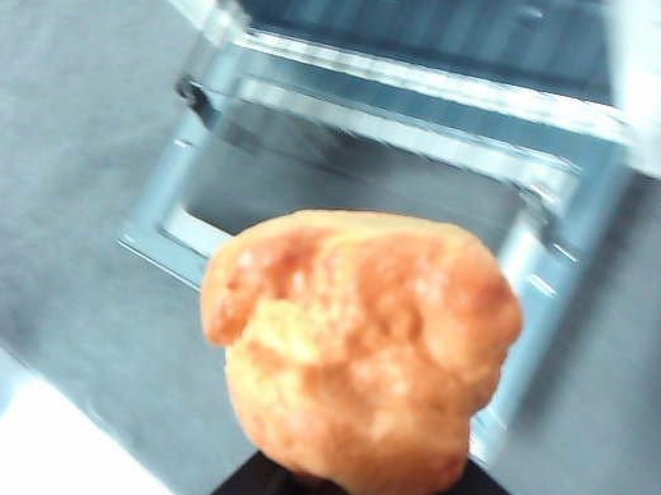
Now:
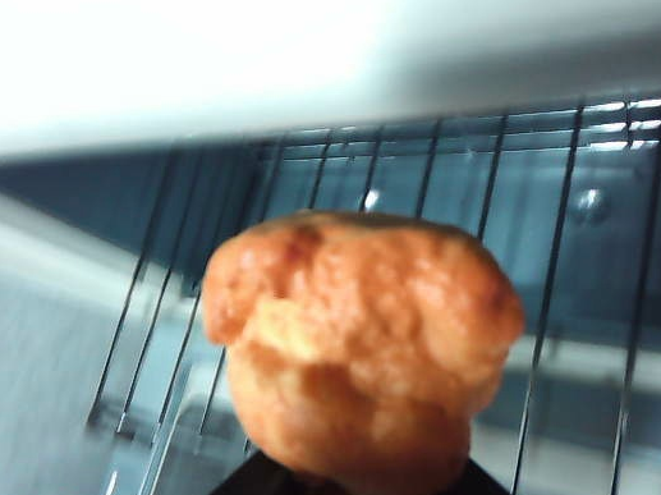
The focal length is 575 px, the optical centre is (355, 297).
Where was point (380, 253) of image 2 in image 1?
moved
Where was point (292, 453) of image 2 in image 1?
moved
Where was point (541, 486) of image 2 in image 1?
[454, 190]
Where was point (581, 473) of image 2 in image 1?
[478, 184]
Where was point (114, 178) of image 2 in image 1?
out of view
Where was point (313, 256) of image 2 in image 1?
moved
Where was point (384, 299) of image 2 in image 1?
moved
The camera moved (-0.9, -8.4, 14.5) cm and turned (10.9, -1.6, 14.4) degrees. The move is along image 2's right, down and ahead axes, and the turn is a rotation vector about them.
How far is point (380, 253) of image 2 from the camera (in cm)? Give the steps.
Same point in image 1: it moved, so can't triangulate
Depth by eye ≈ 8.4 cm
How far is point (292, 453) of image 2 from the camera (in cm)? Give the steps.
Same point in image 1: it moved, so can't triangulate
Depth by eye ≈ 8.3 cm
